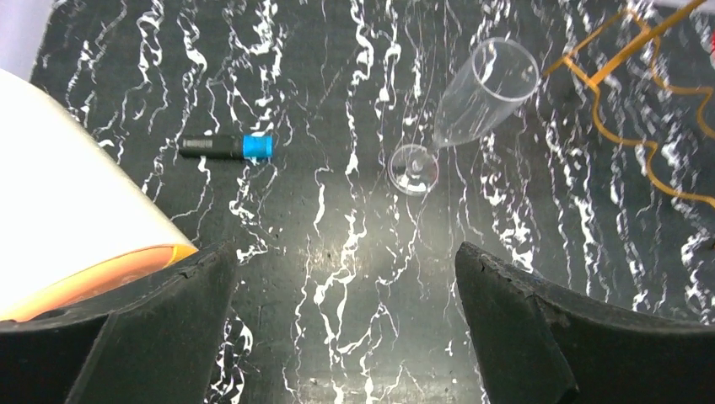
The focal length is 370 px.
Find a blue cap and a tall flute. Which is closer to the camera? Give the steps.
Blue cap: pixel (258, 147), depth ≈ 42.3 cm
Tall flute: pixel (476, 97), depth ≈ 26.8 cm
Depths: 26.8 < 42.3
Closer to the camera: tall flute
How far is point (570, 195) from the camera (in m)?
0.49
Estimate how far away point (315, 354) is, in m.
0.39
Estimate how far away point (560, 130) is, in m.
0.52
